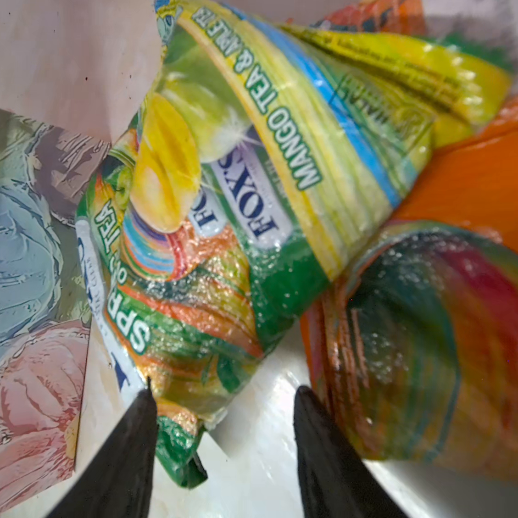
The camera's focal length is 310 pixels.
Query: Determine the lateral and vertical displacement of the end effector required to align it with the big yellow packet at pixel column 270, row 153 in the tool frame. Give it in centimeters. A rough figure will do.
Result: 1 cm right, then 7 cm up
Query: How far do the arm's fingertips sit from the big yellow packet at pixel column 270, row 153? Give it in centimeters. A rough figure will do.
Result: Approximately 7 cm
